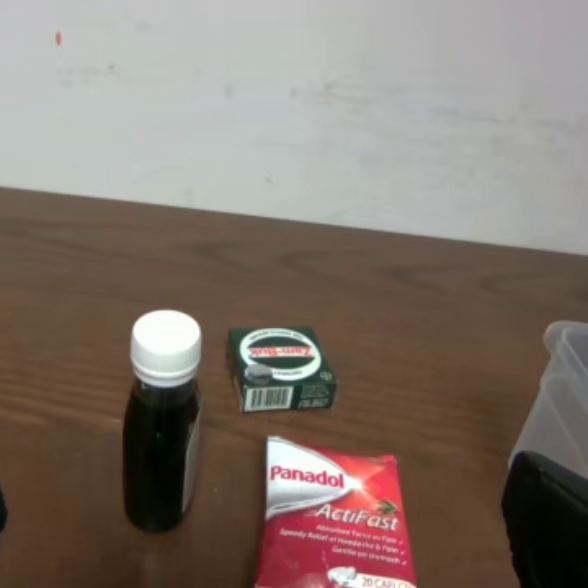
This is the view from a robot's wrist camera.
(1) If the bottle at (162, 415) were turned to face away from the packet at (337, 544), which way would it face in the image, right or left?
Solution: left
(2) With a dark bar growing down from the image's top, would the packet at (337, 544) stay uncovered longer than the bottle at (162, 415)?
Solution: yes
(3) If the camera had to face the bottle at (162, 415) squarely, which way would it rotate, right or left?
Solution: left
